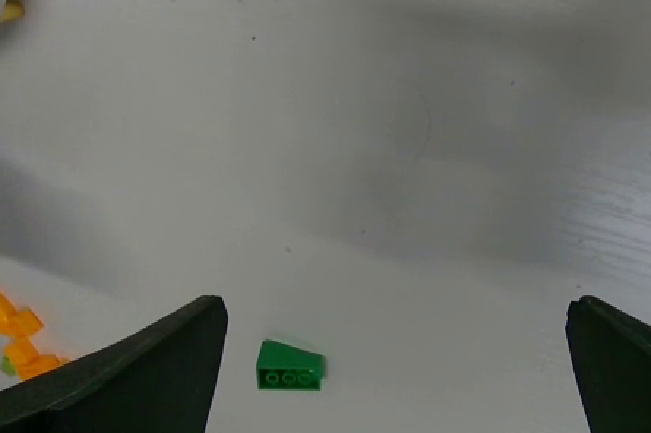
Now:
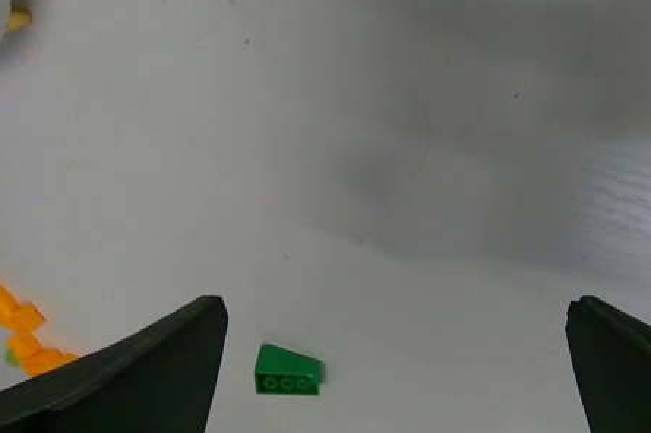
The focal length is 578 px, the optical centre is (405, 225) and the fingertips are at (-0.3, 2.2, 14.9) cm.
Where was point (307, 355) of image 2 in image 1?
[308, 350]
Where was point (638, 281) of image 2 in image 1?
[629, 279]
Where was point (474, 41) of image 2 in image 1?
[469, 38]
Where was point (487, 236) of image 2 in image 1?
[483, 233]
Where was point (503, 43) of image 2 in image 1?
[497, 38]
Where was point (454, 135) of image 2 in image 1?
[450, 129]
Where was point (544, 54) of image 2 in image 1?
[536, 49]
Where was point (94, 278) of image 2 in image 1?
[94, 280]
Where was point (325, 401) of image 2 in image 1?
[326, 396]
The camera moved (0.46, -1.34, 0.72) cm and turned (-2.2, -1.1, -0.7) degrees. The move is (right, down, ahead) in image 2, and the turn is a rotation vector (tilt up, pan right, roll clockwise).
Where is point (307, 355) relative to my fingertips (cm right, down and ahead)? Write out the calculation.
In image 1: (308, 350)
Lens distortion: small
Corrected for the turn = (308, 350) rotated by (2.2, 1.1, 0.7) degrees = (319, 325)
Parallax in y = 325 − 355 = -30 px
Pixels from centre = 325 − 225 = 100 px
Depth = (focal length × move down − pixels from centre × move ahead) / parallax = (578 × (-1.34) − 100 × 0.72) / (-30) = (-774.52 − 72) / (-30) = -846.52 / (-30) = 28.2 cm
Right of the camera = (x − centre x) × depth / focal length = (307 − 405) × 28.2 / 578 = -4.8 cm
Down from the camera = (y − centre y) × depth / focal length = (355 − 225) × 28.2 / 578 = 6.3 cm
From the fingertips = (right, down, depth) − fingertips = (-4.8, 6.3, 28.2) − (-0.3, 2.2, 14.9) = (-4.5, 4.1, 13.3) cm
Would the fingertips close on that exact spot? no
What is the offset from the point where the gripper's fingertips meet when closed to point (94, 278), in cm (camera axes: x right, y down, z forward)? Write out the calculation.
In image 1: (94, 280)
Lens distortion: small
Corrected for the turn = (94, 280) rotated by (2.2, 1.1, 0.7) degrees = (108, 254)
Parallax in y = 254 − 278 = -24 px
Pixels from centre = 254 − 225 = 29 px
Depth = (focal length × move down − pixels from centre × move ahead) / parallax = (578 × (-1.34) − 29 × 0.72) / (-24) = (-774.52 − 20.88) / (-24) = -795.4 / (-24) = 33.1 cm
Right of the camera ≈ -18.0 cm
Down from the camera ≈ 3.1 cm
From the fingertips = (right, down, depth) − fingertips = (-18.0, 3.1, 33.1) − (-0.3, 2.2, 14.9) = (-17.7, 0.9, 18.2) cm
Would the fingertips close on that exact spot? no
